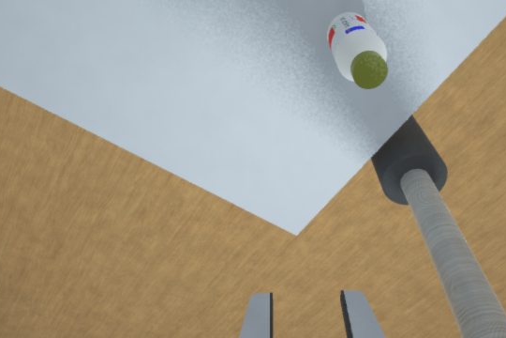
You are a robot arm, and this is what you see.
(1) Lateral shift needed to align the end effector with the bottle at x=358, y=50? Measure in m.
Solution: 0.07 right
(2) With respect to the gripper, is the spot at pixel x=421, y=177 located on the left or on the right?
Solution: right
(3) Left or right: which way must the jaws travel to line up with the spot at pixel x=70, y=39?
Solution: left
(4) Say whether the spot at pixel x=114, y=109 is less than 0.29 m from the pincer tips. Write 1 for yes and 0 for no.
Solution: 0
